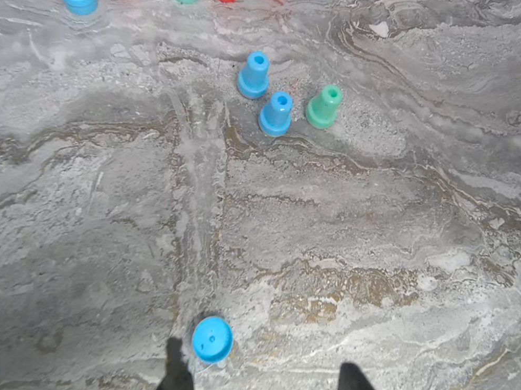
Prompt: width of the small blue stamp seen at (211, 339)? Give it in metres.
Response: 0.027 metres

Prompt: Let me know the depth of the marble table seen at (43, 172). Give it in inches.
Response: 9.6 inches

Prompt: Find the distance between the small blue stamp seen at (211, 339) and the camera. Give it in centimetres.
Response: 23.0 centimetres

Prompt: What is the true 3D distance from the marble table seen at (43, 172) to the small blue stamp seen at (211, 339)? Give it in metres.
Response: 0.157 metres

